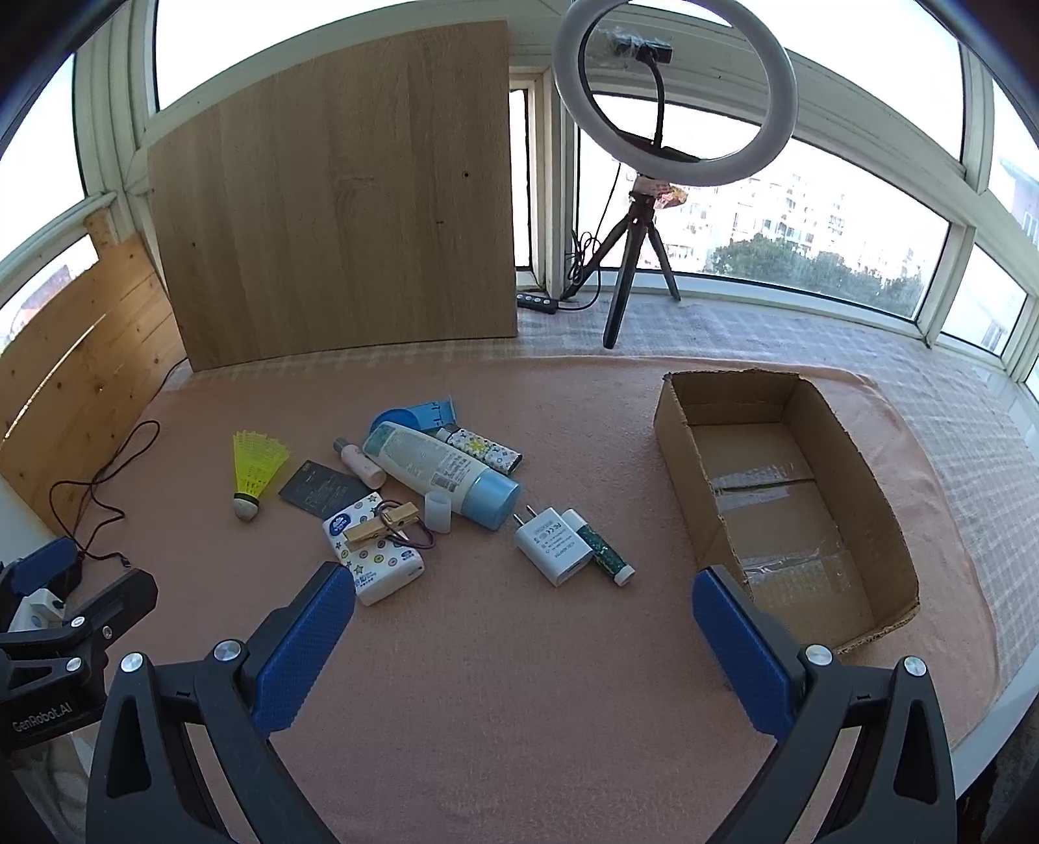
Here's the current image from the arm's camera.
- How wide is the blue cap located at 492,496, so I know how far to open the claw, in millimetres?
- 36 mm
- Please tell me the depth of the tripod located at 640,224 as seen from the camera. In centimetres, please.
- 41.8 cm
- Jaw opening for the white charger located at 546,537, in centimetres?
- 5.0 cm
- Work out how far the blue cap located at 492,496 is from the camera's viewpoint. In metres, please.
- 0.301 m
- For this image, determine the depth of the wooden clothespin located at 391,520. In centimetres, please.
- 27.4 cm
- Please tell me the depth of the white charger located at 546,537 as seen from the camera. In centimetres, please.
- 28.0 cm
